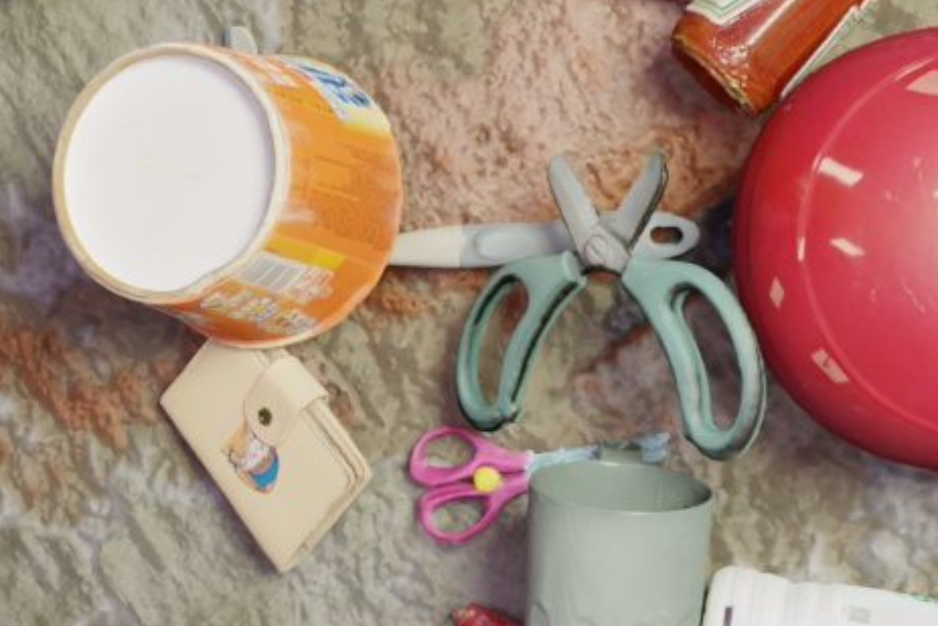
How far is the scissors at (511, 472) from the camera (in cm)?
92.9
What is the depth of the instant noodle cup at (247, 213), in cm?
88.8
